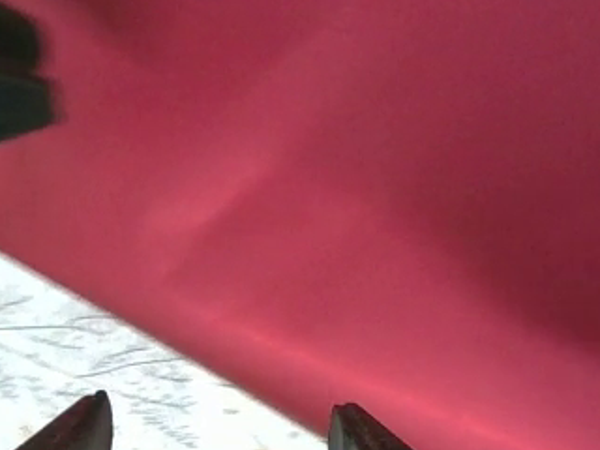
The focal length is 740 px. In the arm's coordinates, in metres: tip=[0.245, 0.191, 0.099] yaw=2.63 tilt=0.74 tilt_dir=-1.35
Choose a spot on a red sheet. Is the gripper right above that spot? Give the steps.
Red sheet: pixel (400, 147)
Where the gripper would land: (373, 303)
Offset right in the image ≈ 0.005 m
Offset up in the image ≈ 0.046 m
Image right, in the arm's axes = (cos(yaw), sin(yaw)) = (cos(2.63), sin(2.63)) = (-0.872, 0.490)
Image up, in the arm's axes = (-sin(yaw), cos(yaw)) = (-0.490, -0.872)
Move = offset right × image right + offset up × image up = 0.005 × (-0.872, 0.490) + 0.046 × (-0.490, -0.872) = (-0.027, -0.038) m
Target = tip + move = (0.245, 0.191) + (-0.027, -0.038) = (0.218, 0.153) m
Distance to move = √((-0.027)² + (-0.038)²) = 0.047 m
Lined up (within 0.02 m)? 0.047 ≥ 0.02, so no
